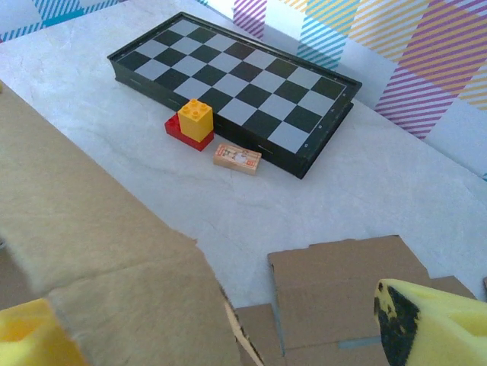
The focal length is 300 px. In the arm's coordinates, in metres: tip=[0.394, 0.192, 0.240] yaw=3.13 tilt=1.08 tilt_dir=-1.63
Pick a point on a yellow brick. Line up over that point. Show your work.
Yellow brick: at (195, 116)
Spot straight below the gripper: (226, 364)
Gap right in the image ≈ -0.046 m
Gap up in the image ≈ 0.261 m
Image right, in the arm's axes = (cos(yaw), sin(yaw)) = (cos(3.13), sin(3.13)) = (-1.000, 0.012)
Image up, in the arm's axes = (-sin(yaw), cos(yaw)) = (-0.012, -1.000)
Move = gap right * image right + gap up * image up = -0.046 * (-1.000, 0.012) + 0.261 * (-0.012, -1.000) = (0.043, -0.262) m
Target = tip + move = (0.394, 0.192) + (0.043, -0.262) = (0.437, -0.070) m
Distance to move = sqrt(0.043^2 + (-0.262)^2) = 0.266 m
Lined up to begin with (within 0.02 m)? 0.266 >= 0.02, so no
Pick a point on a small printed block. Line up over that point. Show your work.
Small printed block: at (230, 156)
Spot straight below the gripper: (226, 364)
Gap right in the image ≈ 0.000 m
Gap up in the image ≈ 0.236 m
Image right, in the arm's axes = (cos(yaw), sin(yaw)) = (cos(3.13), sin(3.13)) = (-1.000, 0.012)
Image up, in the arm's axes = (-sin(yaw), cos(yaw)) = (-0.012, -1.000)
Move = gap right * image right + gap up * image up = 0.000 * (-1.000, 0.012) + 0.236 * (-0.012, -1.000) = (-0.003, -0.236) m
Target = tip + move = (0.394, 0.192) + (-0.003, -0.236) = (0.391, -0.044) m
Distance to move = sqrt((-0.003)^2 + (-0.236)^2) = 0.236 m
Lined up to begin with (within 0.02 m)? 0.236 >= 0.02, so no
